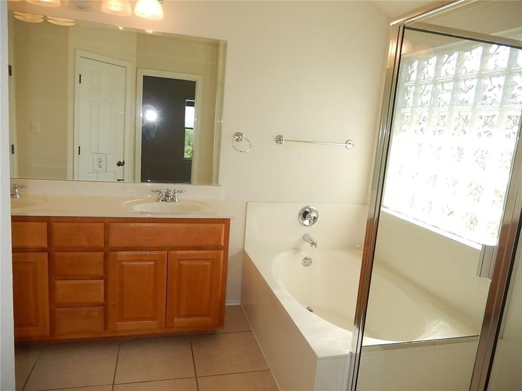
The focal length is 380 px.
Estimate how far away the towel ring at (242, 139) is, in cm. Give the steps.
Edge pixels: (241, 132), (241, 152)
Actual span ≈ 15.5 cm
Span in the image = 152 - 132 = 20 px
Distance = focal length · actual span / span in the image = 380 · 15.5 / 20 = 294.5 cm
